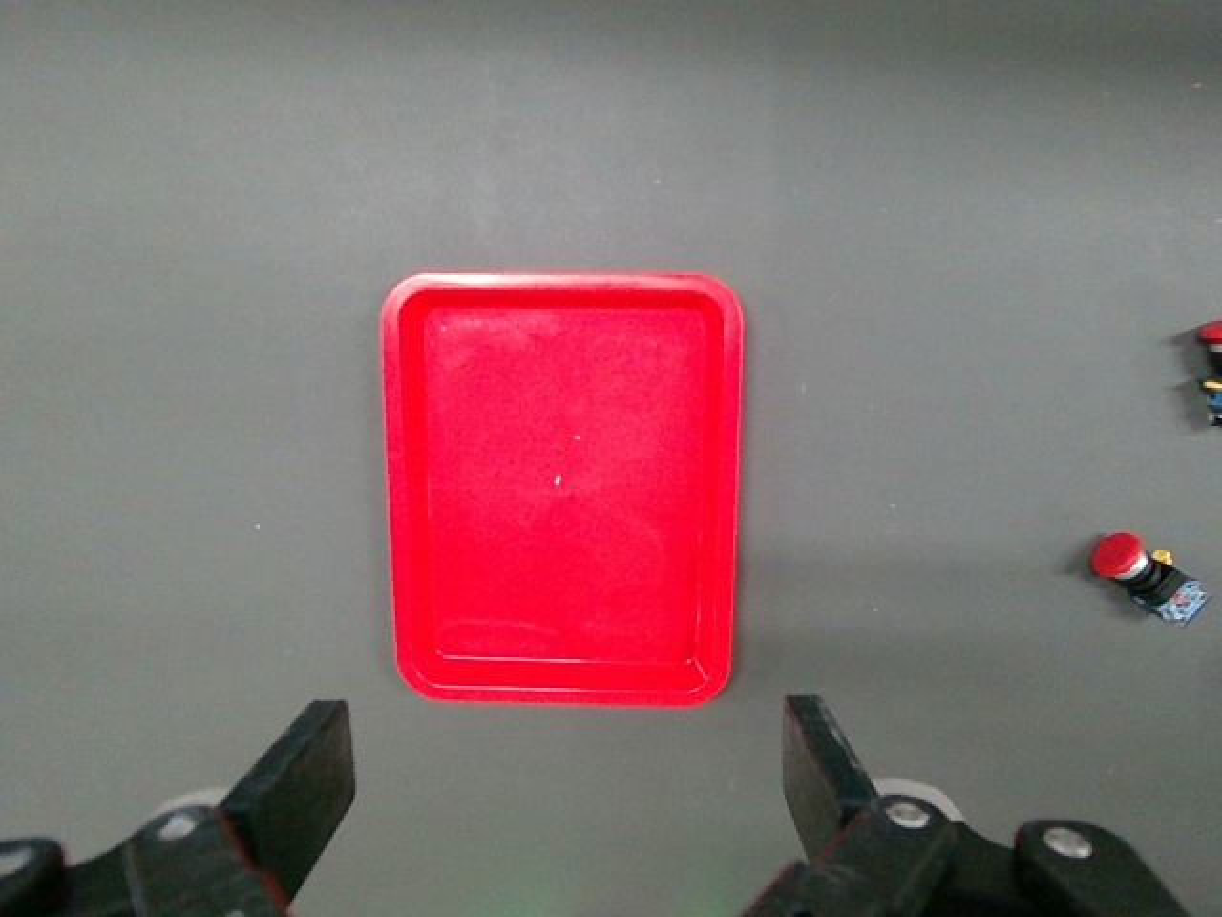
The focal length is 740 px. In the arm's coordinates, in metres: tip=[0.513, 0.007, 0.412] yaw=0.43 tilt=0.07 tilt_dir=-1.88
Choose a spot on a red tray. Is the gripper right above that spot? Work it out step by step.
Red tray: at (562, 405)
Where the gripper would land: (629, 471)
Gap right in the image ~ -0.051 m
Gap up in the image ~ 0.051 m
Image right, in the arm's axes = (cos(yaw), sin(yaw)) = (cos(0.43), sin(0.43)) = (0.909, 0.417)
Image up, in the arm's axes = (-sin(yaw), cos(yaw)) = (-0.417, 0.909)
Move = gap right * image right + gap up * image up = -0.051 * (0.909, 0.417) + 0.051 * (-0.417, 0.909) = (-0.068, 0.025) m
Target = tip + move = (0.513, 0.007) + (-0.068, 0.025) = (0.445, 0.032) m
Length of the move = sqrt((-0.068)**2 + 0.025**2) = 0.072 m
Lined up (within 0.02 m)? 0.072 >= 0.02, so no
